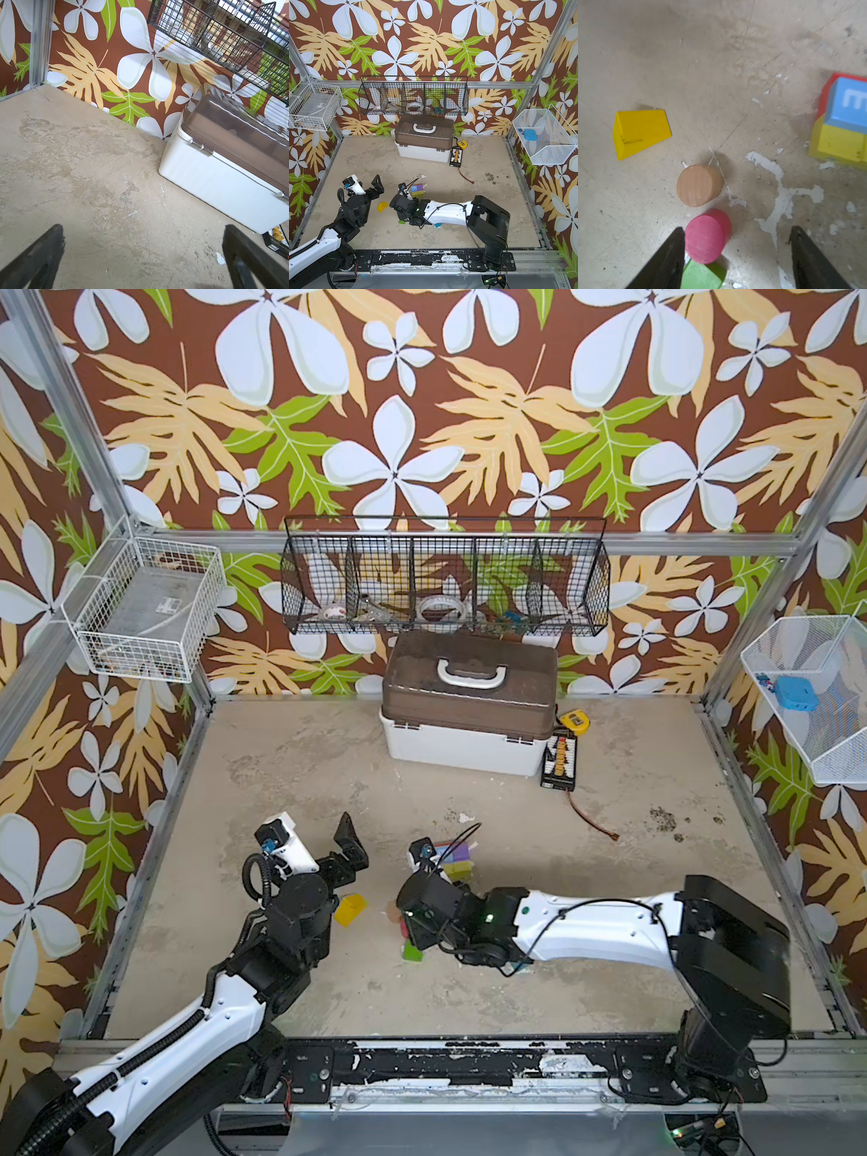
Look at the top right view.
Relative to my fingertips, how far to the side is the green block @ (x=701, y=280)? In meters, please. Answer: left by 0.026 m
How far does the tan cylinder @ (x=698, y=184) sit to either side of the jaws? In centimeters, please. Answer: left by 2.7 cm
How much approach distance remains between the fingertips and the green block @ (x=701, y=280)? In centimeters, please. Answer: 1.5 cm
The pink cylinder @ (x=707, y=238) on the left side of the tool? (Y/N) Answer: Y
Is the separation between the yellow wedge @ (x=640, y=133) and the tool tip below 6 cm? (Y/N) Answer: N
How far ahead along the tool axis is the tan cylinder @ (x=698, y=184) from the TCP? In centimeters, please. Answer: 4.5 cm
